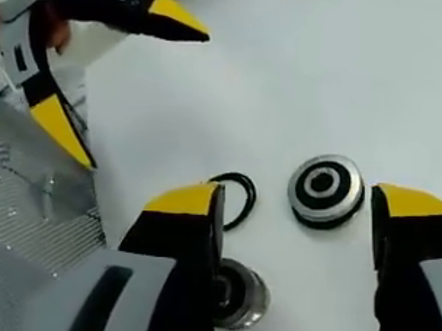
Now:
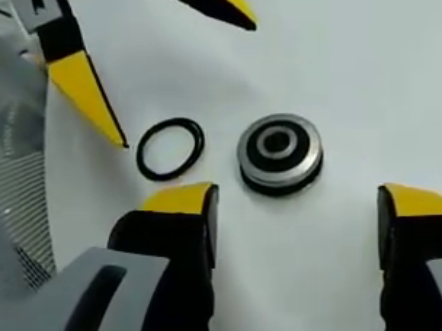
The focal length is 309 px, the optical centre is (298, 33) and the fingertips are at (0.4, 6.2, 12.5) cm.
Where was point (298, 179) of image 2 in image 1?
[345, 211]
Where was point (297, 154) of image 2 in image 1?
[341, 190]
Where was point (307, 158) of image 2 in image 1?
[350, 192]
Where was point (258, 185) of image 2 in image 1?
[309, 221]
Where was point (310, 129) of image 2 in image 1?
[349, 165]
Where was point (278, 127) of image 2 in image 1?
[321, 168]
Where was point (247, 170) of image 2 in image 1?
[299, 210]
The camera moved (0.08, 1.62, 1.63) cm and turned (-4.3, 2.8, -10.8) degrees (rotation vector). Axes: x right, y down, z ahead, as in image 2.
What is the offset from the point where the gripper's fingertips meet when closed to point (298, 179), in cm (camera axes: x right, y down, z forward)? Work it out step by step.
In image 1: (345, 211)
Lens distortion: too large to triangulate
Depth by eye ≈ 12.8 cm
Right of the camera ≈ 0.0 cm
Down from the camera ≈ 6.5 cm
From the fingertips = (right, down, depth) - fingertips = (0.0, 6.5, 12.8) - (0.4, 6.2, 12.5) = (-0.4, 0.3, 0.3) cm
Between the fingers? yes
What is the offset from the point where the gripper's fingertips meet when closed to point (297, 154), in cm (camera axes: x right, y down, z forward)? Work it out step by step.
In image 1: (341, 190)
Lens distortion: too large to triangulate
Depth by eye ≈ 13.6 cm
Right of the camera ≈ -0.1 cm
Down from the camera ≈ 5.6 cm
From the fingertips = (right, down, depth) - fingertips = (-0.1, 5.6, 13.6) - (0.4, 6.2, 12.5) = (-0.5, -0.6, 1.1) cm
Between the fingers? maybe
